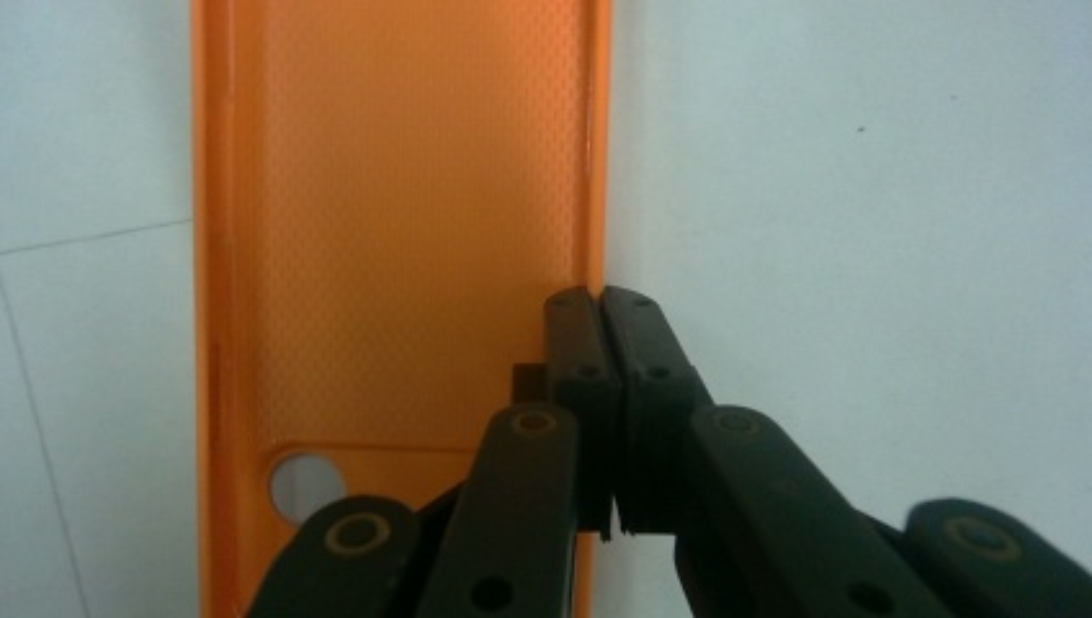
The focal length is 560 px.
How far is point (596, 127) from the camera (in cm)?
9.5
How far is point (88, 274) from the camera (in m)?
0.116
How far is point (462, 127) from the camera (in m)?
0.096
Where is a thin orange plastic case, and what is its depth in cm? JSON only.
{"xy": [400, 119], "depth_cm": 9.6}
